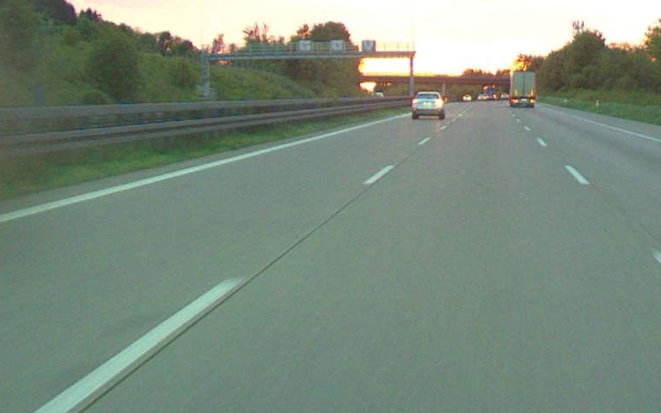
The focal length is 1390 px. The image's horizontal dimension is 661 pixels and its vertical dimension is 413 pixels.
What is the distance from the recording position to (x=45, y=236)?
1511cm

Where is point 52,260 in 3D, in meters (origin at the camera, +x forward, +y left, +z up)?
(13.11, 2.48, -0.45)

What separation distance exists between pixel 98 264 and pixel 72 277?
83cm

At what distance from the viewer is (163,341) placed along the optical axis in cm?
888

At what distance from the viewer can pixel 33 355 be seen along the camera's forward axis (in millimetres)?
8472

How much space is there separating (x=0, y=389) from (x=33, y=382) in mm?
288

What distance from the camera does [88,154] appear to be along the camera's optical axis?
27.2 metres

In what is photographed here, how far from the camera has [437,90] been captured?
76749 millimetres

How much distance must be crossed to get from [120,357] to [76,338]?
2.59ft

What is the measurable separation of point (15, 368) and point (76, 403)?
98cm

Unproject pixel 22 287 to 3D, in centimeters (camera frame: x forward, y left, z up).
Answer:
(1137, 237, -58)

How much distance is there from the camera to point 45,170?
24314 mm

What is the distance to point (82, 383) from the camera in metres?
7.64

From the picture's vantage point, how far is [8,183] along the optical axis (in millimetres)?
21307

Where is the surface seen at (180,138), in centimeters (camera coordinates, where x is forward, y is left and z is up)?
(3497, 365, 161)

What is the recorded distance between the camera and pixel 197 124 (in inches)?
1380
